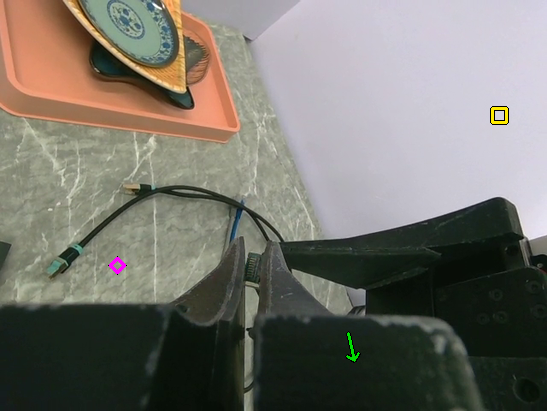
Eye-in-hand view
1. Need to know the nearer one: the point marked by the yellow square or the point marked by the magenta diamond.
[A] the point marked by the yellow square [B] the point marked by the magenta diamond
B
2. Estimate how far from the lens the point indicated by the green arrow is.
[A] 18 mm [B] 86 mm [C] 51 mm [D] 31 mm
D
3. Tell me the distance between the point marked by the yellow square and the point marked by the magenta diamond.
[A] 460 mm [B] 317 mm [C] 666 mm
C
